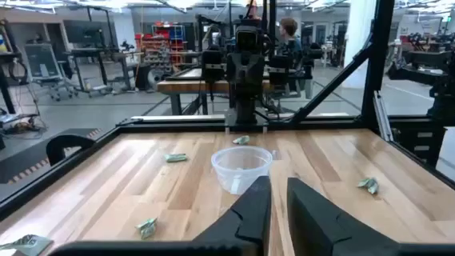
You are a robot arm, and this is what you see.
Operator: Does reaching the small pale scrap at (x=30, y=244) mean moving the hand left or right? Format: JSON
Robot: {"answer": "left"}
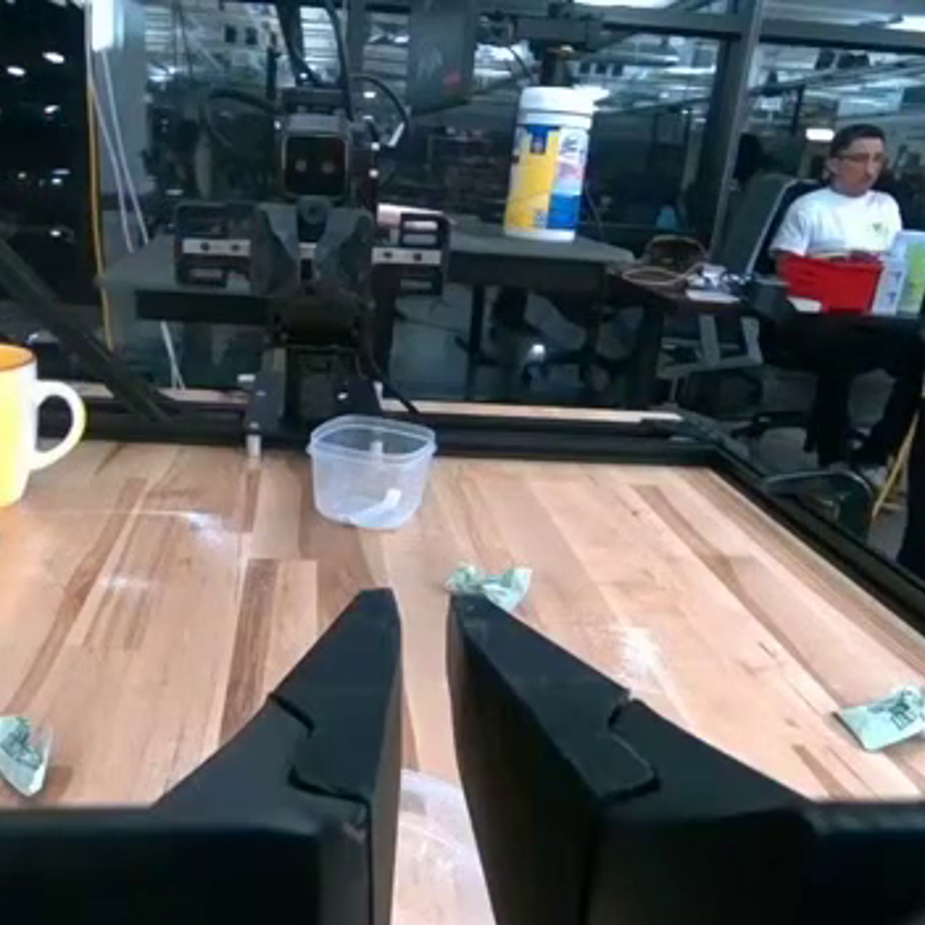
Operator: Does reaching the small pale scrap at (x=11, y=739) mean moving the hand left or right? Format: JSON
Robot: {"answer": "left"}
